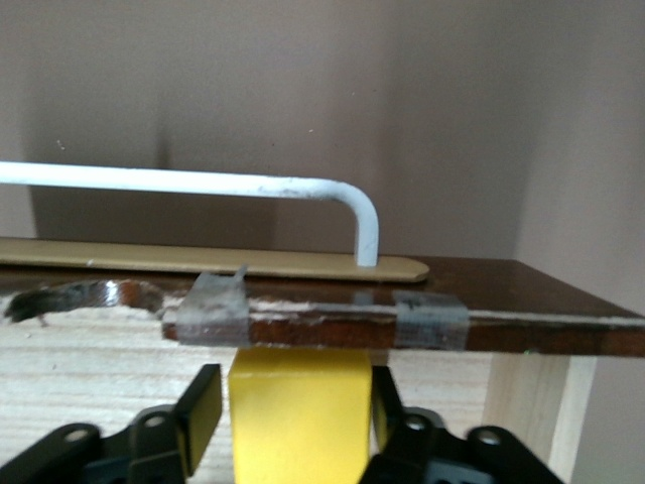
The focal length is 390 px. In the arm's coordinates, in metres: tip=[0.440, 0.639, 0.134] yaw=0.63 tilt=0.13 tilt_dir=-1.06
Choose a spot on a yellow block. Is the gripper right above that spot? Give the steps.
Yellow block: at (298, 400)
Spot straight below the gripper: (299, 385)
Gap right in the picture ≈ 0.003 m
Gap up in the picture ≈ 0.018 m (as if seen from straight overhead; perspective puts the point's pixel below the landing spot)
Picture right, in the arm's axes = (cos(yaw), sin(yaw)) = (cos(0.63), sin(0.63)) = (0.808, 0.589)
Picture up, in the arm's axes = (-sin(yaw), cos(yaw)) = (-0.589, 0.808)
Move = gap right * picture right + gap up * picture up = 0.003 * (0.808, 0.589) + 0.018 * (-0.589, 0.808) = (-0.008, 0.016) m
Target = tip + move = (0.440, 0.639) + (-0.008, 0.016) = (0.432, 0.655) m
Distance to move = sqrt((-0.008)^2 + 0.016^2) = 0.018 m
Lined up (within 0.02 m)? 0.018 < 0.02, so yes
